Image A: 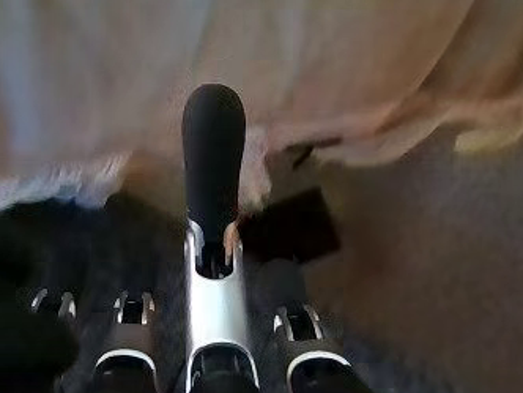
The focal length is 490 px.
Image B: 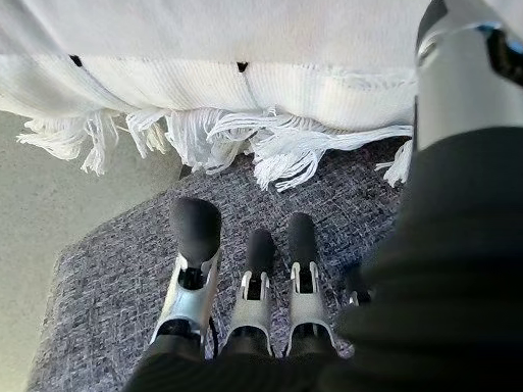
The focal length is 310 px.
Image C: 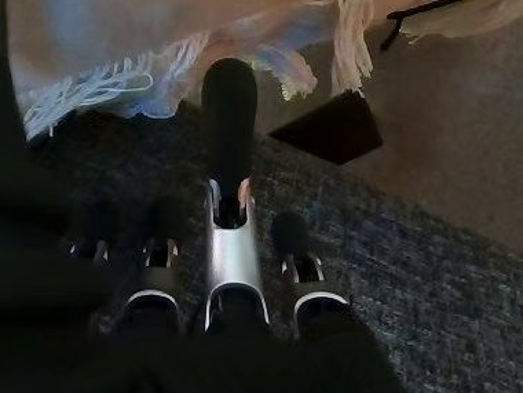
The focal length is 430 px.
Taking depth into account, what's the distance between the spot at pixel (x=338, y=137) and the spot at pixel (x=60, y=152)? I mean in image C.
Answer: 31.4 cm
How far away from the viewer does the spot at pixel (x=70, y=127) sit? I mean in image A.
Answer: 14.1 cm
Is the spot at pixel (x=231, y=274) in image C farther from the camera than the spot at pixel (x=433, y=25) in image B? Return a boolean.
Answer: true
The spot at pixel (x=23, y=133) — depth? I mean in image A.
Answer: 14.0 cm
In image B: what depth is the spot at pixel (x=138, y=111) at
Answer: 21.8 cm
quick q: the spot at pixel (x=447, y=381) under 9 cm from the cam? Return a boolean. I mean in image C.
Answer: false
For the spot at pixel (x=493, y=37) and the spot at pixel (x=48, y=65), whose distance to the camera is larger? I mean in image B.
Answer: the spot at pixel (x=48, y=65)
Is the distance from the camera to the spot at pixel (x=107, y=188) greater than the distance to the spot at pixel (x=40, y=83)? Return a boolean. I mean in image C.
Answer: true
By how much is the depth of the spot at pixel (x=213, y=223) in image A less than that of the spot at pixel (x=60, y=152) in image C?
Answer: 2.9 cm
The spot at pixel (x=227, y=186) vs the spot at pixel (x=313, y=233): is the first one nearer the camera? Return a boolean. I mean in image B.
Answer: false
